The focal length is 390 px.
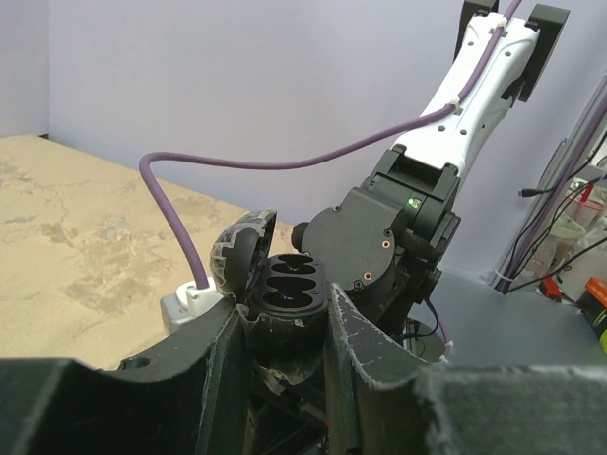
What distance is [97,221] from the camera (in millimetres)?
594

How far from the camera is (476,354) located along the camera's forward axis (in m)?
0.548

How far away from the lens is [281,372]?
0.358 feet

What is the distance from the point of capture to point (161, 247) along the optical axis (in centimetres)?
57.9

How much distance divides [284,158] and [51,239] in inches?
16.85

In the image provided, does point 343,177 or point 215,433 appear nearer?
point 215,433

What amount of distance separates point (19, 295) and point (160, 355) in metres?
0.446

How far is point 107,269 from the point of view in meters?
0.501

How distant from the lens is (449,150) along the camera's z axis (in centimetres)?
30.7

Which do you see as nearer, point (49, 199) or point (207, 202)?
point (49, 199)

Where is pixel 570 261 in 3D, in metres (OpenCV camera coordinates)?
(0.541, 0.069, 0.761)

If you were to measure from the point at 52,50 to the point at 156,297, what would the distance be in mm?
654

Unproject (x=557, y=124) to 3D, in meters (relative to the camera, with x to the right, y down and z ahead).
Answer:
(0.442, -0.179, 0.654)

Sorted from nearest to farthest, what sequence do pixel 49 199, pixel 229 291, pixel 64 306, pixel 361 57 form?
pixel 229 291, pixel 64 306, pixel 49 199, pixel 361 57

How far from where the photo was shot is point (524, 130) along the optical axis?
67.0cm

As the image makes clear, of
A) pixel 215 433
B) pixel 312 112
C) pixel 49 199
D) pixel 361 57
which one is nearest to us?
pixel 215 433

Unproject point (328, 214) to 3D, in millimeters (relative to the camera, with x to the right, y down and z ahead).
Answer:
(16, -8, 239)

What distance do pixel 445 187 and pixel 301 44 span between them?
52.2 cm

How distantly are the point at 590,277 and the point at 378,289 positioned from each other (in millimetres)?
775

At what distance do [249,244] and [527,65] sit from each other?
0.397m

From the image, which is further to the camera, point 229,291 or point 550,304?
point 550,304

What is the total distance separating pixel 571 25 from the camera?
23.52 inches

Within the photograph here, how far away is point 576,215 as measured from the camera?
0.867 metres
